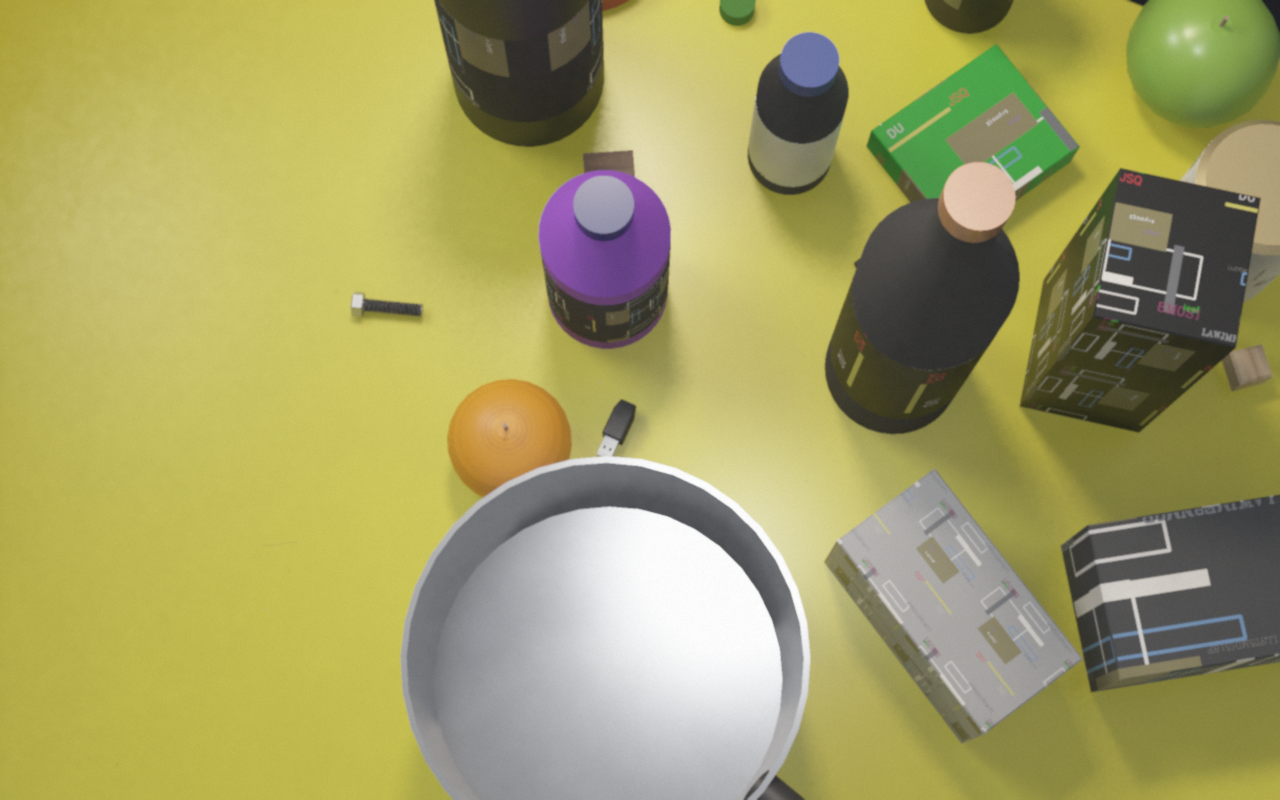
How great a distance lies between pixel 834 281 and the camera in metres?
1.168

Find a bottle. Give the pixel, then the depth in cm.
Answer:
(606, 258), 103.8 cm

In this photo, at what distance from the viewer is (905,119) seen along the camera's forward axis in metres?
1.161

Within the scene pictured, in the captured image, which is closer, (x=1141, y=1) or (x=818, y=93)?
(x=818, y=93)

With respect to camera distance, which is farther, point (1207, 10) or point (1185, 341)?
point (1207, 10)

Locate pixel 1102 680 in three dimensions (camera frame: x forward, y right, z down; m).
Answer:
(1.085, 0.244, 0.148)

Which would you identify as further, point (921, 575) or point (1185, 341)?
point (921, 575)

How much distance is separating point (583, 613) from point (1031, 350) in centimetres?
29.0

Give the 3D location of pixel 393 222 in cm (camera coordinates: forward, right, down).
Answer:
(117.5, -14.1, -10.1)

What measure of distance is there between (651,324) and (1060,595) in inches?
10.62

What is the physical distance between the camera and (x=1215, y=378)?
3.792 feet

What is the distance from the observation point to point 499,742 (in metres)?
1.105

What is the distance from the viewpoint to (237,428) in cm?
114.8

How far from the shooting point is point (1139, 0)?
5.744 ft

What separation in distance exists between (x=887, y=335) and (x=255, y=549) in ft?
1.253

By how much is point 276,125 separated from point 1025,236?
435mm

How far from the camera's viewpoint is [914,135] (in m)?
1.158

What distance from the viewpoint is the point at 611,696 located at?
43.75 inches
